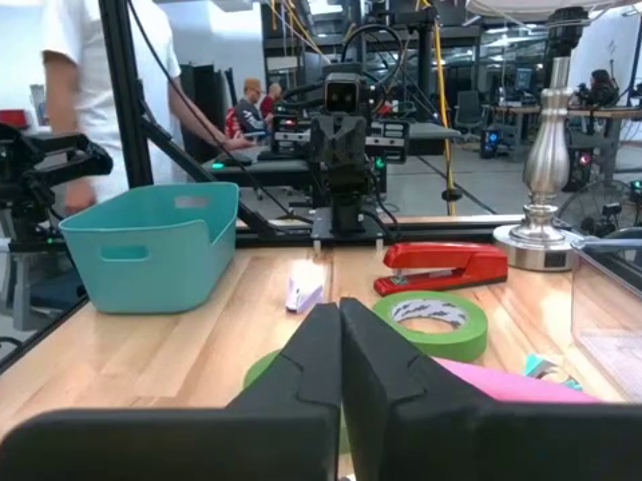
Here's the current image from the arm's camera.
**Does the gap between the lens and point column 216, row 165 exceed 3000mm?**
No

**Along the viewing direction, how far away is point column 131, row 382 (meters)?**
Its depth is about 0.402m.

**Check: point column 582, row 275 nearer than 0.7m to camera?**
Yes

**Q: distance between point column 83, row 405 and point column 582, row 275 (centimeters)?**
Roughly 48.6cm in a straight line.

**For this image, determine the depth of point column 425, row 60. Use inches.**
The depth is 61.9in.

